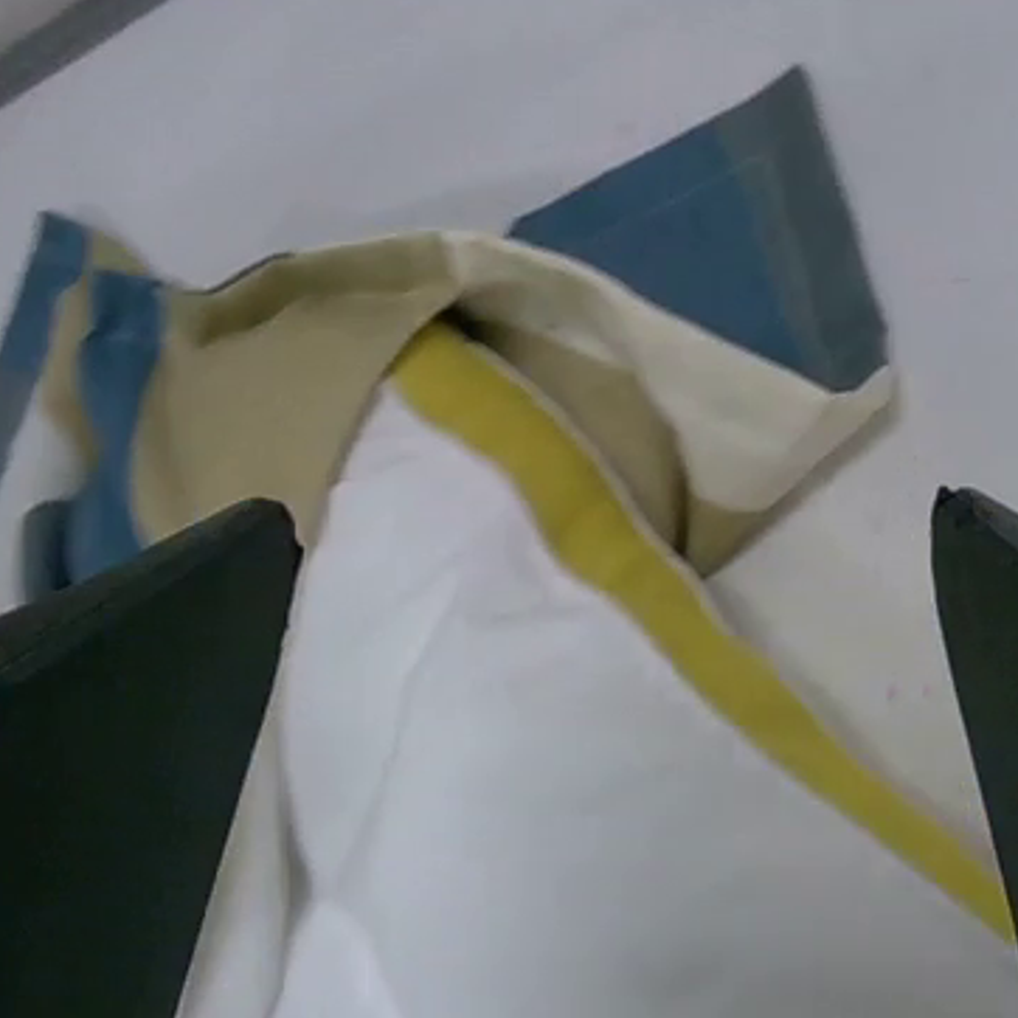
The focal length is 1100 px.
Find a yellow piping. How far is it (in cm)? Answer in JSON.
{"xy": [673, 591], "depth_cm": 29.9}
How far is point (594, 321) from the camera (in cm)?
33.4
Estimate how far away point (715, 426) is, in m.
0.31
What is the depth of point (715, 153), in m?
0.35
